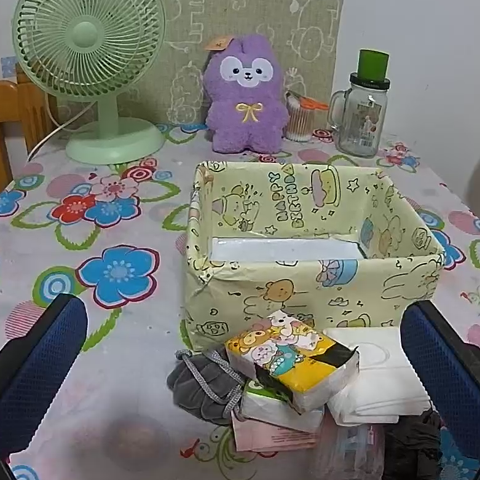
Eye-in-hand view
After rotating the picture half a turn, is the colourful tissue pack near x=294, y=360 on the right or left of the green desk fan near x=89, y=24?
left
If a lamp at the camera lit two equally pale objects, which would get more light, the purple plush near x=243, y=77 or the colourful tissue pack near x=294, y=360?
the colourful tissue pack
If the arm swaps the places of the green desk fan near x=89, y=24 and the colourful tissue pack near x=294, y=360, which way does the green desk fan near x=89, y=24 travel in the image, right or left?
right
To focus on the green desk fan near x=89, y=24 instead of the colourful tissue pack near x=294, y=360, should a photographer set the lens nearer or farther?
farther
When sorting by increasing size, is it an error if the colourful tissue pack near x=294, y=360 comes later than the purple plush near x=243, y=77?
yes
